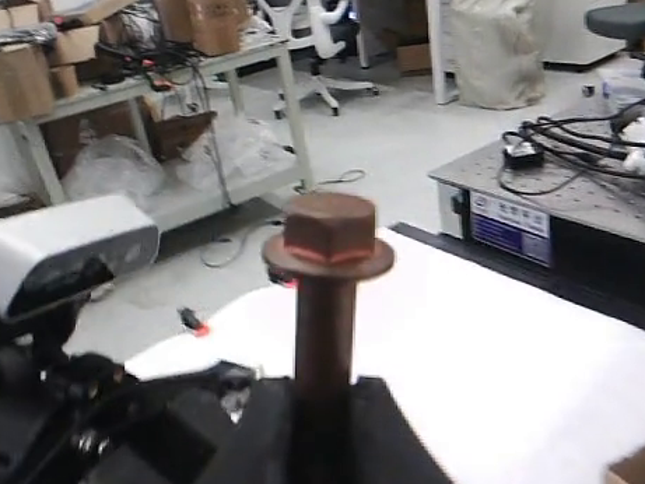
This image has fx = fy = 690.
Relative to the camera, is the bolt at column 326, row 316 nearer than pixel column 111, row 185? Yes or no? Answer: yes
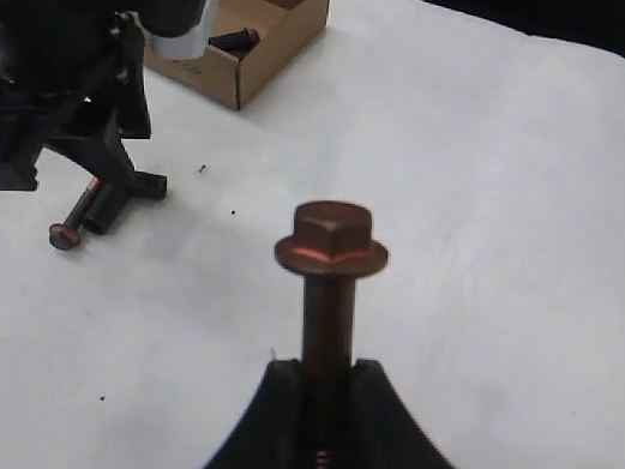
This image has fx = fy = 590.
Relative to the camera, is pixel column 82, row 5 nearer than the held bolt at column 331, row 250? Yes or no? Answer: no
